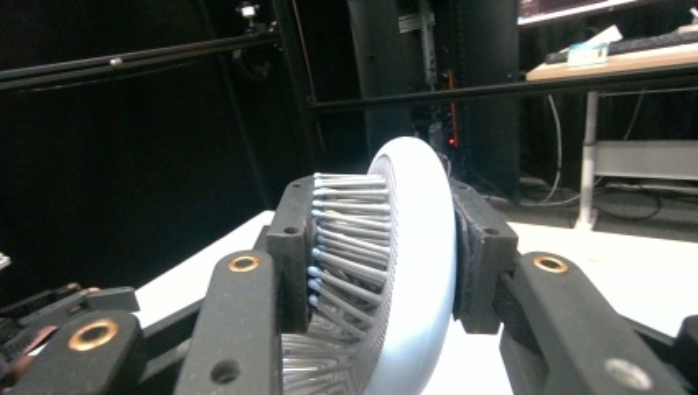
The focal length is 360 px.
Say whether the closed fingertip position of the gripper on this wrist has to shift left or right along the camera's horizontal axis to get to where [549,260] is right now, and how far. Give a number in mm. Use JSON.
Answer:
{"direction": "right", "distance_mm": 32}

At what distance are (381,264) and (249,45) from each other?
1432 millimetres

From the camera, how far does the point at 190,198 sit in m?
1.280

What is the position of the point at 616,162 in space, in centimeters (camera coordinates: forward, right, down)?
(143.1, 108.1, -14.2)

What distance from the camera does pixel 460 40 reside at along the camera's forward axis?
178.8cm

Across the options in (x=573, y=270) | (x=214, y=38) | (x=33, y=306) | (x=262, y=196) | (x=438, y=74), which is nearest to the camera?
(x=573, y=270)

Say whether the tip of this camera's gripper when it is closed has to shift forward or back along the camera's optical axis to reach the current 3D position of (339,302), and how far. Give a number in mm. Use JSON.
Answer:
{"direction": "back", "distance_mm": 25}

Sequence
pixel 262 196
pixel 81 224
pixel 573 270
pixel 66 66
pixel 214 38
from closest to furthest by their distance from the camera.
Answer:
1. pixel 573 270
2. pixel 66 66
3. pixel 81 224
4. pixel 214 38
5. pixel 262 196

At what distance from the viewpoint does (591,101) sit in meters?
1.360

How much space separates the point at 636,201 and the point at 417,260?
83.89 inches

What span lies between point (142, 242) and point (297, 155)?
2.435ft

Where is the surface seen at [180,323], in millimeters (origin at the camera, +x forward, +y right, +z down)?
(66, -31, 24)

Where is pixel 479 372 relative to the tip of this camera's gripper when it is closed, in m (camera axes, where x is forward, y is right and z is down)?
(0.178, 0.099, 0.137)

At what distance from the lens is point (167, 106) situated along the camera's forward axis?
1.181 meters

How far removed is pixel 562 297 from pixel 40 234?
1.258 m

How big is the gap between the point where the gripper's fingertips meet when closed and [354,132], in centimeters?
143.8

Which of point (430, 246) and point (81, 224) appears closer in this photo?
point (430, 246)

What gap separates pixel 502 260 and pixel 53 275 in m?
1.273

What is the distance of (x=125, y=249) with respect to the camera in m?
1.127

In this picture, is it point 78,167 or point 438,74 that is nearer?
point 78,167

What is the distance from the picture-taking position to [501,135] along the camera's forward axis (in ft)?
5.270

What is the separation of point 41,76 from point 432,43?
169.4 cm

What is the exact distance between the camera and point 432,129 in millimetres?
1975

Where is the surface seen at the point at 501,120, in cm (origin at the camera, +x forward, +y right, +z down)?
(157.9, 67.7, -33.8)

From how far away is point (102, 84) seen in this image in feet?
3.368

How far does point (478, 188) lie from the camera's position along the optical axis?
1949mm

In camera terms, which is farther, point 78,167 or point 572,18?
point 572,18
